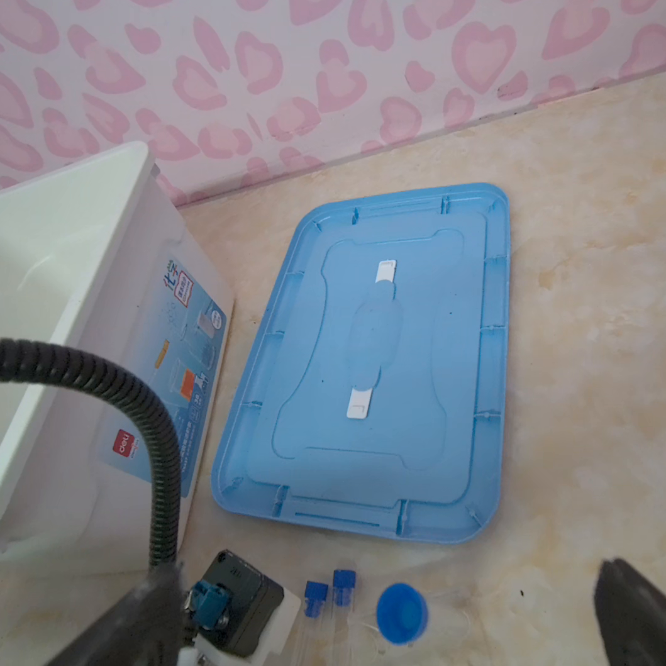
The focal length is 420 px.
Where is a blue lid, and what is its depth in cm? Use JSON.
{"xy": [377, 369], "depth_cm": 37.8}
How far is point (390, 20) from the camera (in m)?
0.472
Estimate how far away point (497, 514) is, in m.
0.296
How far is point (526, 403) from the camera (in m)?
0.330
